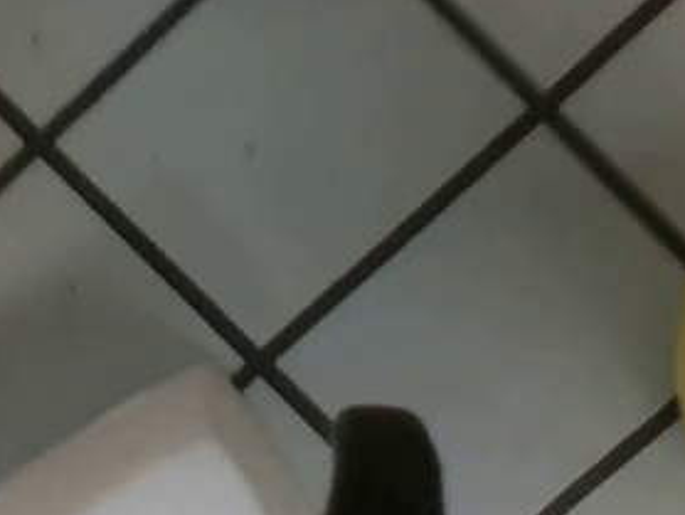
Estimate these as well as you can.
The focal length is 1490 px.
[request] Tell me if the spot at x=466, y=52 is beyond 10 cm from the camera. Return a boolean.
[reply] true
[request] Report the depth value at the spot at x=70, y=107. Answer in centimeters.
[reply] 20.5 cm
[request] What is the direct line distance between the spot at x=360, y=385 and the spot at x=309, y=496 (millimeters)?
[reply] 17 mm
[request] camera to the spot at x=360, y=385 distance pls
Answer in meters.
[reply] 0.213 m
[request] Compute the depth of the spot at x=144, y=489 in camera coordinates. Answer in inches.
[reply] 7.2 in
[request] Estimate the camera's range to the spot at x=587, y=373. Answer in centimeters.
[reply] 21.4 cm
